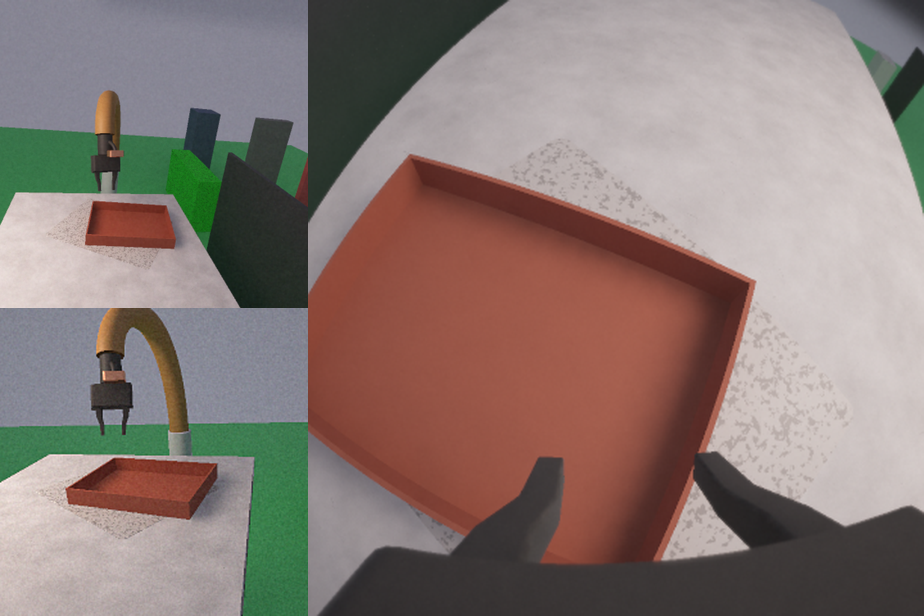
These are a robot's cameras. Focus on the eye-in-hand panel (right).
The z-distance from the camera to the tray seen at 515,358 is 25.9cm.
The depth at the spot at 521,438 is 23.9cm.
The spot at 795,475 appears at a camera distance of 25.1cm.
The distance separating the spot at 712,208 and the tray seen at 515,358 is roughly 22.1cm.
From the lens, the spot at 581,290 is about 28.5cm away.
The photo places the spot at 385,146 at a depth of 33.2cm.
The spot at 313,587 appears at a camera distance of 16.7cm.
